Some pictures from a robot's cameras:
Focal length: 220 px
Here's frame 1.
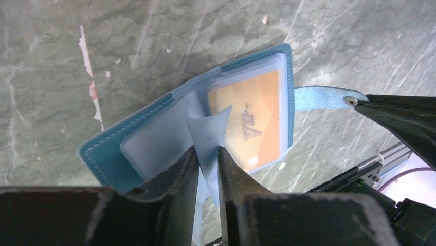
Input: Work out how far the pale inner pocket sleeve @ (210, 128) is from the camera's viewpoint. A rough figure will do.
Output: about 5 inches
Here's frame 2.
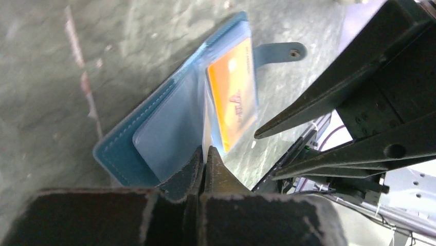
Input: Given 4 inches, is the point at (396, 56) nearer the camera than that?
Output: no
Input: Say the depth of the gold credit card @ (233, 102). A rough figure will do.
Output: about 8 inches
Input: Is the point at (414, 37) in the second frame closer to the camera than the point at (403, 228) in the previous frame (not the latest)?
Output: yes
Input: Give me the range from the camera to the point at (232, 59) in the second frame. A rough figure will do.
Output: about 7 inches
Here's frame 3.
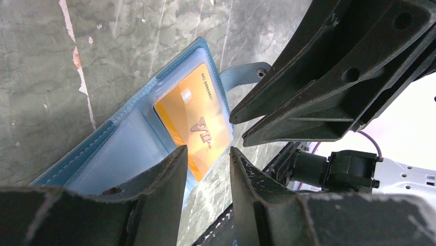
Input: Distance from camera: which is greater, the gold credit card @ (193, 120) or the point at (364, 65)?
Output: the gold credit card @ (193, 120)
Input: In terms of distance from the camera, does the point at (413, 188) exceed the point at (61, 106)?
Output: yes
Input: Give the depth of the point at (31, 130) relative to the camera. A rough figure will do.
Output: about 4 inches
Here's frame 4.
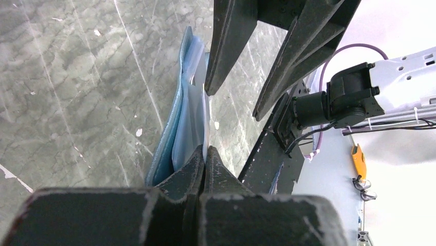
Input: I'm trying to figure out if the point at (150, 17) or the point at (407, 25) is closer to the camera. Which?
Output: the point at (150, 17)
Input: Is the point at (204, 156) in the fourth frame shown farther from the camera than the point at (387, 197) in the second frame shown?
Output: no
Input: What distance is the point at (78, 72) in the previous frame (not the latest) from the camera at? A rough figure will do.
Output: about 4 inches
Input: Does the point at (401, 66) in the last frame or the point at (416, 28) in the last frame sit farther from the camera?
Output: the point at (416, 28) in the last frame
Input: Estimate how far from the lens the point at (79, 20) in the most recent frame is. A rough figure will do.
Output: about 7 inches
